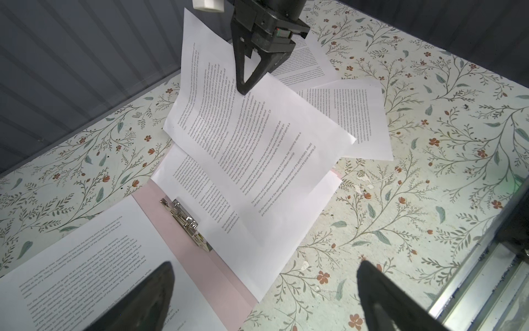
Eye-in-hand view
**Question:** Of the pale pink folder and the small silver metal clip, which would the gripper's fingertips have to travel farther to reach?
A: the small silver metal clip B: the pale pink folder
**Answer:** A

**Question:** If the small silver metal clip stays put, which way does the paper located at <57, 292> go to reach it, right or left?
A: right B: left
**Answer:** A

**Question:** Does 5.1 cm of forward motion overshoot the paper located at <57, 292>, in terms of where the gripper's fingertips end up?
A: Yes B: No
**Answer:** B

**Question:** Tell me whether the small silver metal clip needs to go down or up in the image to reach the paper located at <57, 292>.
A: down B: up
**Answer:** A

